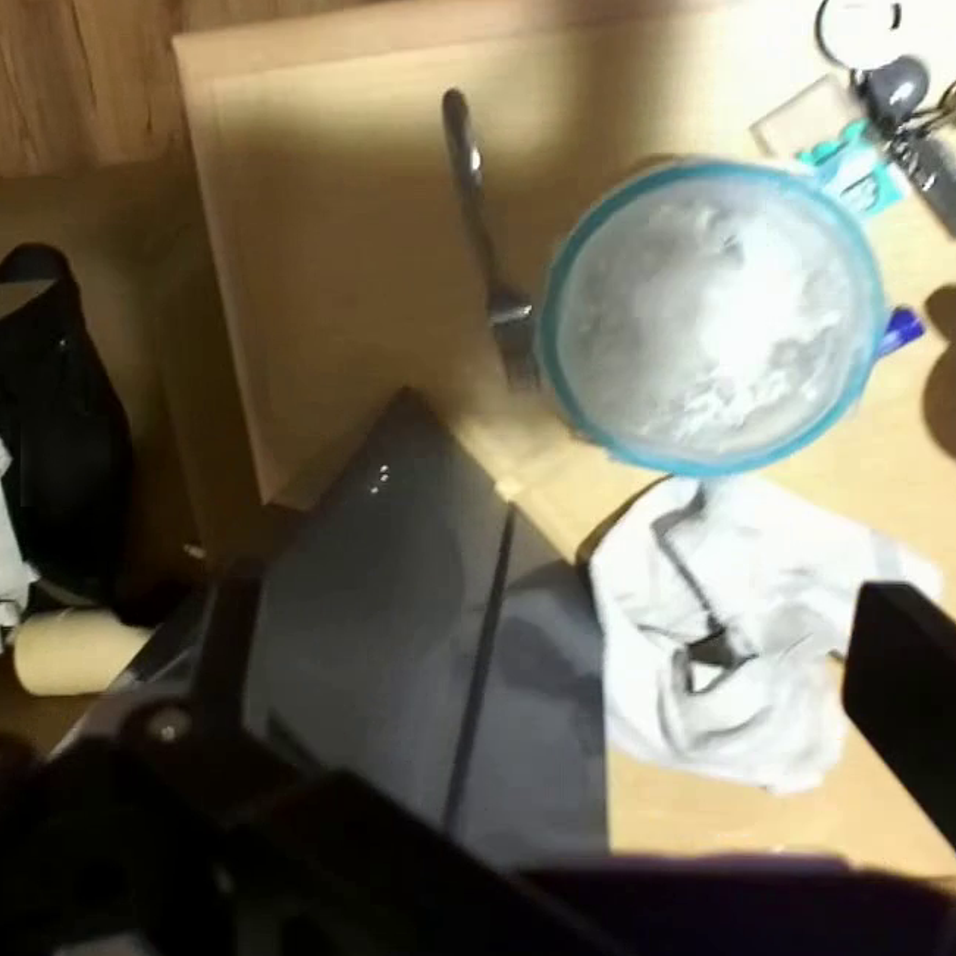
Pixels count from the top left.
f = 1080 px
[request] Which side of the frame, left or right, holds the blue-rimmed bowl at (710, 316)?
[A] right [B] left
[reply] [A]
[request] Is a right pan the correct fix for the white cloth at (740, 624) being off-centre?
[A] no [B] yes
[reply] [B]
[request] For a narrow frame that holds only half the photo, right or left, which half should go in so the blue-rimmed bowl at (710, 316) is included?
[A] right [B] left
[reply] [A]
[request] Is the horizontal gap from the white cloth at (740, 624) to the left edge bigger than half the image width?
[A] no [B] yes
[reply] [B]
